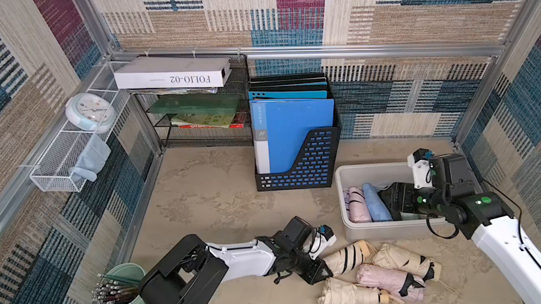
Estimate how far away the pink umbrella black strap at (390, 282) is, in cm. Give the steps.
Endpoints: (356, 275), (425, 290)
Real span ≈ 18.5 cm
Span in the image = √((425 - 356)² + (290 - 275)²) = 71 px
Focal length ≈ 310 px
Depth = focal length · real span / span in the image = 310 · 18.5 / 71 = 80.8 cm
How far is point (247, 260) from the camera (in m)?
0.580
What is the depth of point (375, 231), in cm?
92.0
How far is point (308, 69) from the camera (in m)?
1.033
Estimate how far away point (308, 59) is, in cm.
101.0
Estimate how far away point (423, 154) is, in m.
0.711
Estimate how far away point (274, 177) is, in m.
1.040
